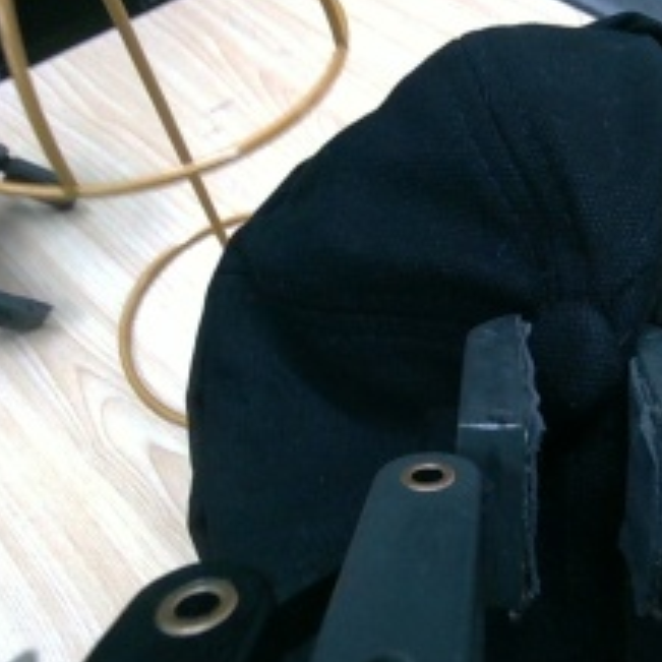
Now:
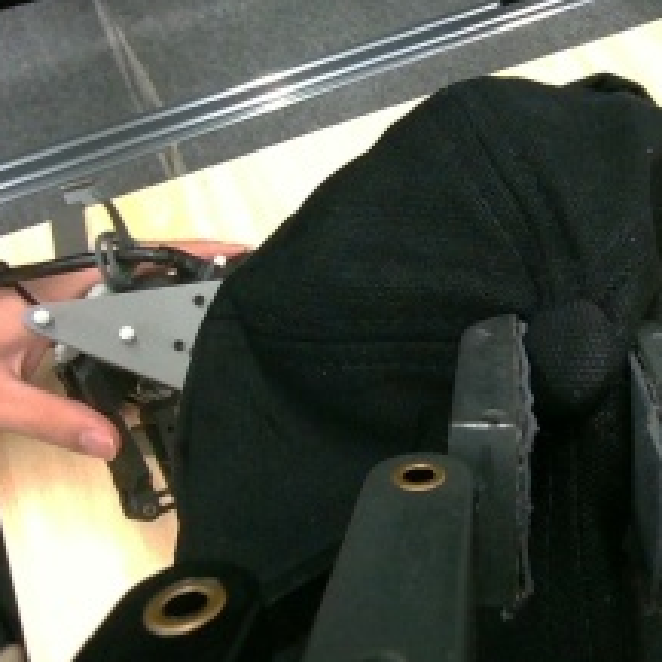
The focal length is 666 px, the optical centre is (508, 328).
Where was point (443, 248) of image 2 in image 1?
moved
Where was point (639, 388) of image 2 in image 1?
on the gripper
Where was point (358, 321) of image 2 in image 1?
moved
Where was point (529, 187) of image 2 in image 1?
moved
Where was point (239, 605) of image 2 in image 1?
on the gripper
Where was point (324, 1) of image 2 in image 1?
hidden
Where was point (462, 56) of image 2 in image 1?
hidden
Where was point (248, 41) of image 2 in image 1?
hidden
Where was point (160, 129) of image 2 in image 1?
out of view
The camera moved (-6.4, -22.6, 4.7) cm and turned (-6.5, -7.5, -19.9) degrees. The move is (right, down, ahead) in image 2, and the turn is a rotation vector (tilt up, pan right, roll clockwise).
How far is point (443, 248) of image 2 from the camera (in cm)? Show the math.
Same point in image 1: it moved, so can't triangulate
Depth by eye ≈ 12.6 cm
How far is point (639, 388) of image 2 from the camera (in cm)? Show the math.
Same point in image 1: it moves with the camera, so can't triangulate
Depth by eye ≈ 9.3 cm
